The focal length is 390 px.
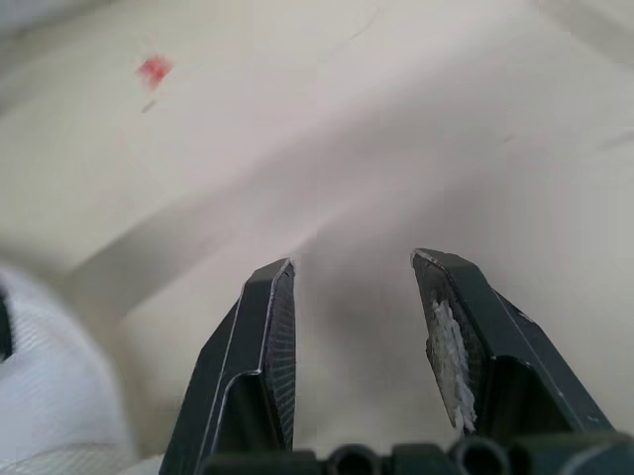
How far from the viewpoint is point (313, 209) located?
4.91 inches

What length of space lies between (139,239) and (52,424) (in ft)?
0.184

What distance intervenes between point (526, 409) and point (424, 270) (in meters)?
0.038

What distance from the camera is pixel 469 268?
0.252ft

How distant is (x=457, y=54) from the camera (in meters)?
0.143

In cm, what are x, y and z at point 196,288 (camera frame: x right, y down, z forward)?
(-3.7, 1.4, 11.9)

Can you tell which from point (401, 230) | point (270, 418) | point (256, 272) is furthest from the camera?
point (401, 230)

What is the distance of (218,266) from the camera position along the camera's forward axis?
121 mm

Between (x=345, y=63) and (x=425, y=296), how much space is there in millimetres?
100

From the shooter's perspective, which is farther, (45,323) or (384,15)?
(384,15)

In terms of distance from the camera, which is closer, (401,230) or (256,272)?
(256,272)

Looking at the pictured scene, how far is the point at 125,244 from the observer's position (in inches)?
5.00

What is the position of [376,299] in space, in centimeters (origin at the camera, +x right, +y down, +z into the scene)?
(1.6, 1.6, 10.7)

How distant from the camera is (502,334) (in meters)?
0.064

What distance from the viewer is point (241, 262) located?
121mm

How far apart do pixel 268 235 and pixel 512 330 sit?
0.255ft

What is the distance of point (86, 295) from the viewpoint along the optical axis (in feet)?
0.393

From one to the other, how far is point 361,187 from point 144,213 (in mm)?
74

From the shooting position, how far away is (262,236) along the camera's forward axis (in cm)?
12.3

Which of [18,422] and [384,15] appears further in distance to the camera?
[384,15]

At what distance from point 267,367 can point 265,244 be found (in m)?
0.062

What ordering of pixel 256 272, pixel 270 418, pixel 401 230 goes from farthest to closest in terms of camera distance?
1. pixel 401 230
2. pixel 256 272
3. pixel 270 418

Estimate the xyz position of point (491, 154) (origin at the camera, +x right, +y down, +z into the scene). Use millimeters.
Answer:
(57, -29, 125)
